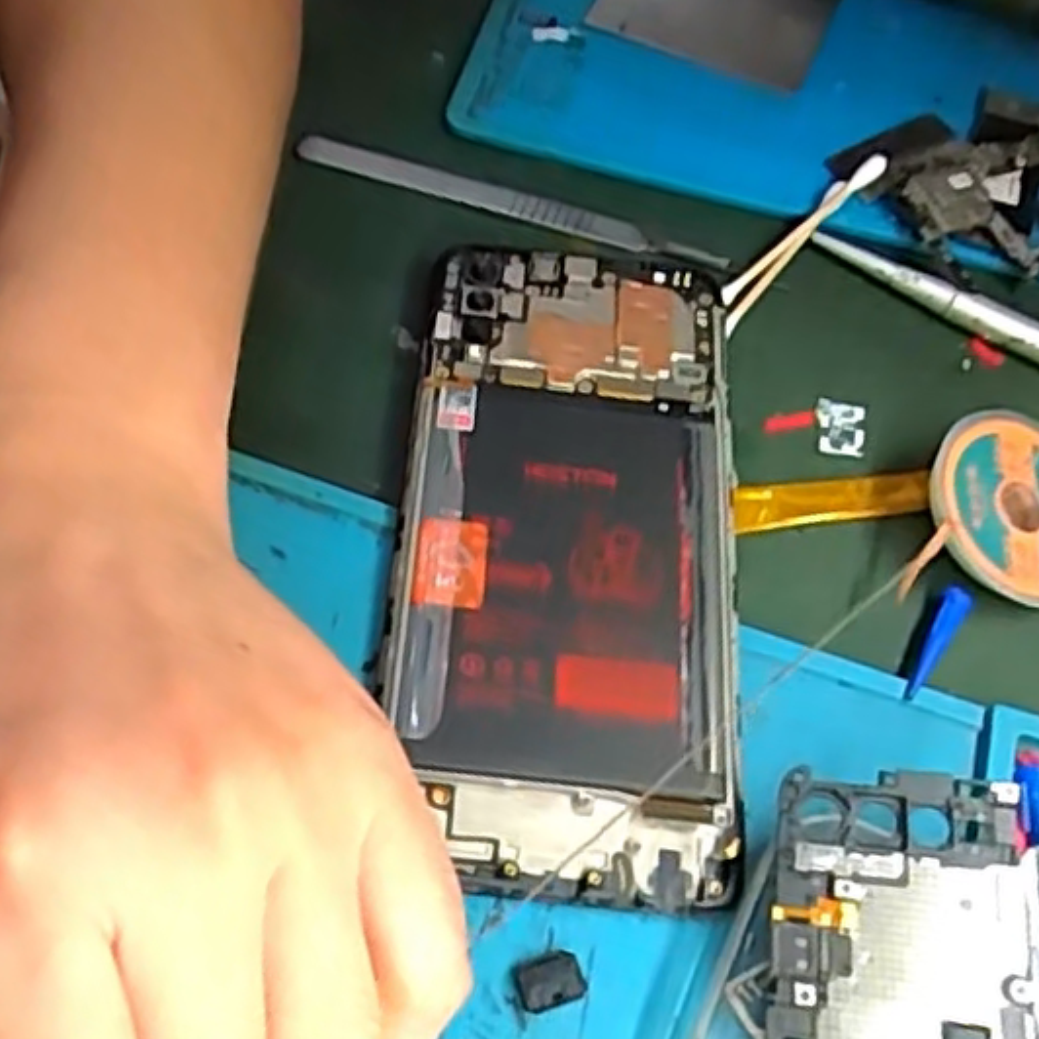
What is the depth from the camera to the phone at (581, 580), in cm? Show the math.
Opposite edges: (547, 251), (564, 900)
True size across the view: about 14.2 cm
Size in the image = sqrt((564 - 547)^2 + (900 - 251)^2) = 649 px
Focal length: about 1090 px
Distance = focal length * true size / size in the image = 1090 * 14.2 / 649 = 23.8 cm
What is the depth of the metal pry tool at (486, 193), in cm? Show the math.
Opposite edges: (297, 144), (729, 264)
True size across the view: about 12.1 cm
Size in the image = sqrt((729 - 297)^2 + (264 - 144)^2) = 448 px
Distance = focal length * true size / size in the image = 1090 * 12.1 / 448 = 29.4 cm
